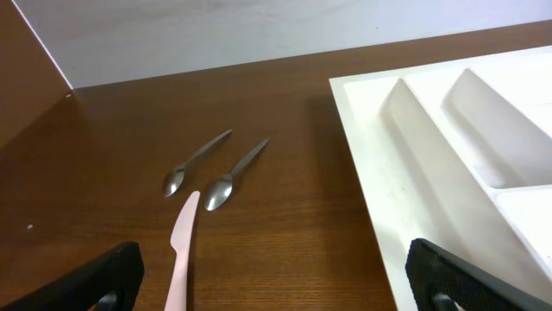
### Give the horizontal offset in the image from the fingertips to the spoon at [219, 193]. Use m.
Left by 0.065 m.

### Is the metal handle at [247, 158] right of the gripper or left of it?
Left.

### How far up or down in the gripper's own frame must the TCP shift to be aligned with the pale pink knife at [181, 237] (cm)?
Down by 12.9 cm.

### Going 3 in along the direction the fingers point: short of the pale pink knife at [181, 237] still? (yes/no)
Yes.

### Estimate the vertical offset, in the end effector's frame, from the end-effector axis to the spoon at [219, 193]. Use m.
Down by 0.107 m.

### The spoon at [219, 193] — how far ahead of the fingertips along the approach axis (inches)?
Approximately 7.8 in.

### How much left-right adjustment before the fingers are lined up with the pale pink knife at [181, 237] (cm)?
Left by 9.8 cm.

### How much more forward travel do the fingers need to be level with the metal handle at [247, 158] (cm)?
Approximately 25.5 cm.

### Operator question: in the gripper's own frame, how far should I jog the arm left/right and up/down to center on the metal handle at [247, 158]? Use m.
Left by 0.037 m / down by 0.091 m.

